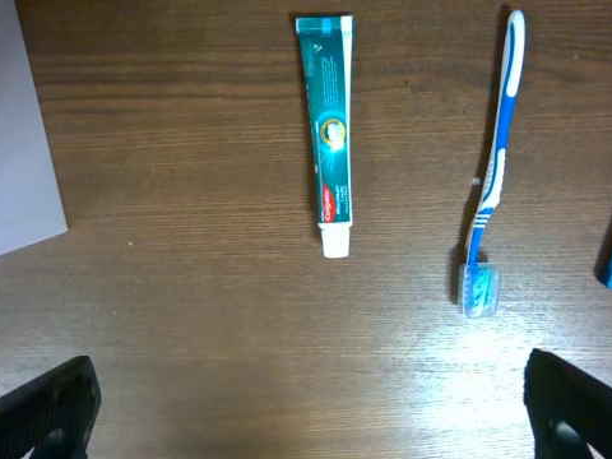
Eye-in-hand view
Question: Please estimate how far the green toothpaste tube lies ahead of the gripper tips along its pointing axis. Answer in a sentence.
Answer: The remaining forward travel before the fingers are even with the green toothpaste tube is 203 millimeters.

Question: Tell me which way, left or right, the TCP should go for the green toothpaste tube. Answer in a sentence.
Answer: From the hand's current position, the green toothpaste tube is to the right.

Question: Using the camera on my hand, how far up or down is the green toothpaste tube from where I point? Answer in a sentence.
Answer: Aligning the fingers with the green toothpaste tube, as seen in the wrist camera, takes a vertical move of 75 millimeters up.

